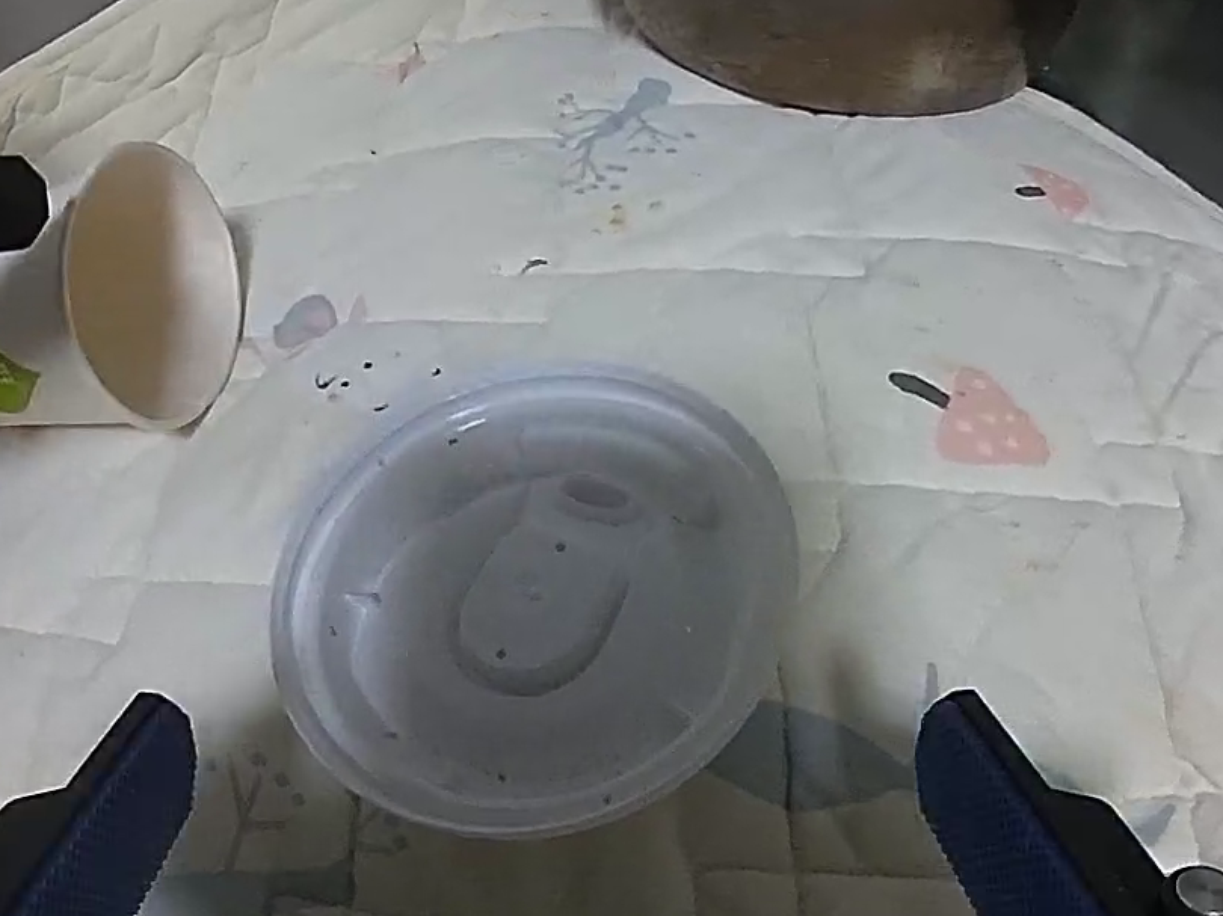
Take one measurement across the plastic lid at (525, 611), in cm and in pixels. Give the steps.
Real span ≈ 10.0 cm
Edges: (298, 725), (780, 485)
Span in pixels = √((780 − 298)² + (725 − 485)²) = 538 px
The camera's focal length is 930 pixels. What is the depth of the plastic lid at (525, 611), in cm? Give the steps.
Distance = focal length × real span ÷ span in pixels = 930 × 10.0 ÷ 538 = 17.3 cm
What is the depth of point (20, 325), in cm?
18.7
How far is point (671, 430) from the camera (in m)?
0.186
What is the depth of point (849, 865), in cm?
13.5
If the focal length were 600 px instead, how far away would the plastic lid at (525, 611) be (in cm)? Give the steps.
Distance = focal length × real span ÷ span in pixels = 600 × 10.0 ÷ 538 = 11.2 cm
